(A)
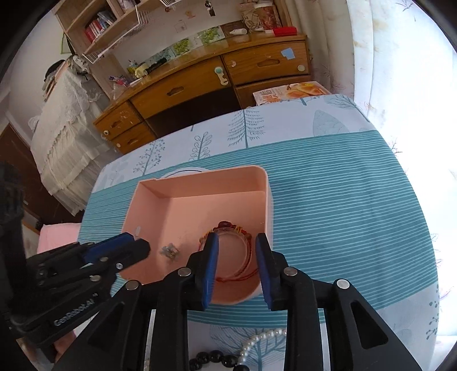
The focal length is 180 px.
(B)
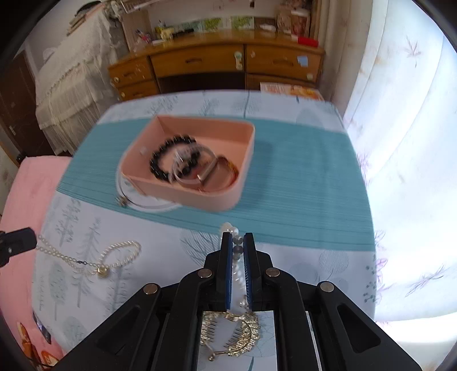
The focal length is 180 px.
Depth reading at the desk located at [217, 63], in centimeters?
Close to 62.8 cm.
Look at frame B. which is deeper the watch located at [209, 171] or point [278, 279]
The farther one is the watch located at [209, 171].
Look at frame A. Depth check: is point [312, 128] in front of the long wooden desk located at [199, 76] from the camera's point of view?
yes
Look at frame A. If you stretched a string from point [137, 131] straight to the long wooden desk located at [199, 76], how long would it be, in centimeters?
I'd say 48.8 cm.
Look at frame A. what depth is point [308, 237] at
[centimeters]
Estimated at 16.4 cm.
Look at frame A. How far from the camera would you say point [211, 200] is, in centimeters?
Depth: 22.4 cm.
